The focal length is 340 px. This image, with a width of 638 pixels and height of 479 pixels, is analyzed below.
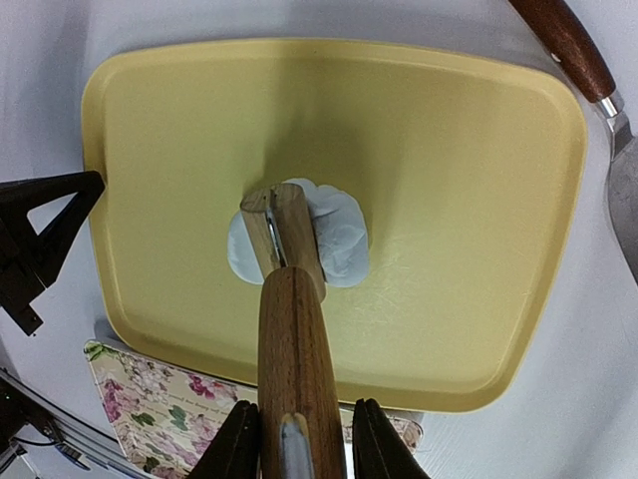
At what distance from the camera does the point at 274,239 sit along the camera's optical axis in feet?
0.454

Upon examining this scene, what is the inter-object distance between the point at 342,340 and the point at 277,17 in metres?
0.197

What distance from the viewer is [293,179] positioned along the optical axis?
0.608 ft

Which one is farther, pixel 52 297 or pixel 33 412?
pixel 33 412

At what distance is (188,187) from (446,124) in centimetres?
15.1

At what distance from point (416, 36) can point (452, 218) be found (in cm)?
9.9

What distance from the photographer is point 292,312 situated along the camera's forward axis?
10.9 centimetres

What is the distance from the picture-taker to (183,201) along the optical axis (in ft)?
0.663

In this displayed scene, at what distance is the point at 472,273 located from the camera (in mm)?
184

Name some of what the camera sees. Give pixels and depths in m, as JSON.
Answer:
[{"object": "dough", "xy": [344, 240], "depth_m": 0.148}, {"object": "wooden roller", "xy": [291, 330], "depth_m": 0.102}, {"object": "yellow tray", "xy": [459, 200], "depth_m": 0.172}]

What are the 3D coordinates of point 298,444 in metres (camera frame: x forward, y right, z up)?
(0.069, -0.003, -0.047)

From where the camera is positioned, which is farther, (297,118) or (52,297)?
(52,297)

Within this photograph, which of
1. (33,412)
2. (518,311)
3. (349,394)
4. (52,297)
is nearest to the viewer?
(518,311)

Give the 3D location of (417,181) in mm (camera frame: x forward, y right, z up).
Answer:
(174, 55, 31)

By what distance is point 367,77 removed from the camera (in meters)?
0.160

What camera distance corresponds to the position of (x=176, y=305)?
0.756 feet

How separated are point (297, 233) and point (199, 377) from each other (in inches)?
6.89

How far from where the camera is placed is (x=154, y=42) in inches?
6.81
